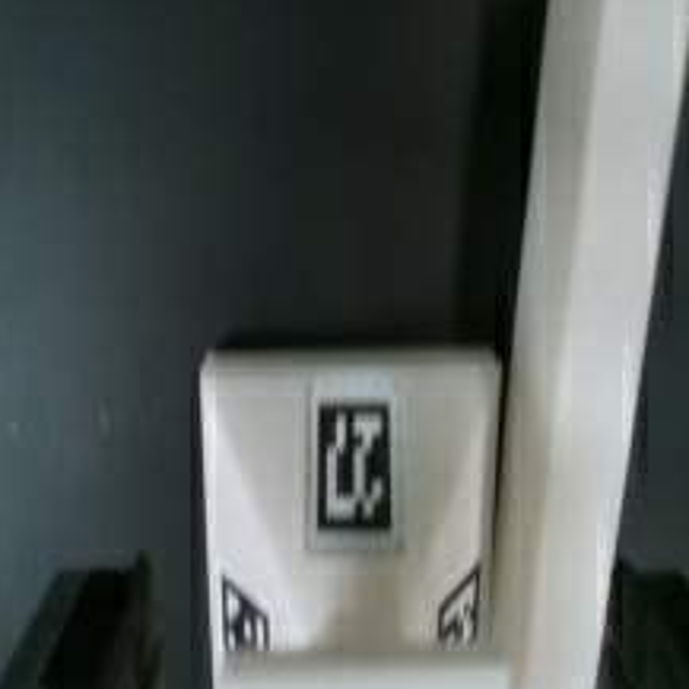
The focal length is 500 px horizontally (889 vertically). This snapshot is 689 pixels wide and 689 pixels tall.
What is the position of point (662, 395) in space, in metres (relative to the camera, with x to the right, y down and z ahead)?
(0.098, 0.009, 0.155)

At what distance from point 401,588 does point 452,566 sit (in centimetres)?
1.6

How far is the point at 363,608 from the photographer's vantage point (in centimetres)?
13.0

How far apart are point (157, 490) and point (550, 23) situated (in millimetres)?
134

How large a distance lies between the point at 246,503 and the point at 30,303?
0.230 feet

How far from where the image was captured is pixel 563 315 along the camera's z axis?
4.58 inches

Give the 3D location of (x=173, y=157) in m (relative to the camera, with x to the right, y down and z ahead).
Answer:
(-0.047, -0.029, 0.138)

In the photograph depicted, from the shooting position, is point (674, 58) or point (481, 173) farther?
point (481, 173)

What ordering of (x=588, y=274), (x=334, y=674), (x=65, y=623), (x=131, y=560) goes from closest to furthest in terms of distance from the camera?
(x=65, y=623) → (x=334, y=674) → (x=588, y=274) → (x=131, y=560)

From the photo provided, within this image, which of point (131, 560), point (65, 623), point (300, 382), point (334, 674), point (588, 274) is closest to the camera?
point (65, 623)

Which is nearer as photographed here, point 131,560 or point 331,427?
point 331,427

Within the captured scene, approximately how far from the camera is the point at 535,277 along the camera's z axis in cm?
12.7

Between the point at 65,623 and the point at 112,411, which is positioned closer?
the point at 65,623

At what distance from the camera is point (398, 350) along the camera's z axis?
148mm

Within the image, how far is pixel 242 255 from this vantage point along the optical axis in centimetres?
14.3

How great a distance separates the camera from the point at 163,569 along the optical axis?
6.22 inches

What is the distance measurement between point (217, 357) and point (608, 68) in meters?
0.10

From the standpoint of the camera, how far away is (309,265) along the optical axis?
0.14 meters

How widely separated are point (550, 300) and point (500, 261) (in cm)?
3.0

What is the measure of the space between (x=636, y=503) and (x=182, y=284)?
0.15m

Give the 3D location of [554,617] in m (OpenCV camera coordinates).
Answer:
(0.054, 0.039, 0.129)

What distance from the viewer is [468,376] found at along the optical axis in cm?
14.1

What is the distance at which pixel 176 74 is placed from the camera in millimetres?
134
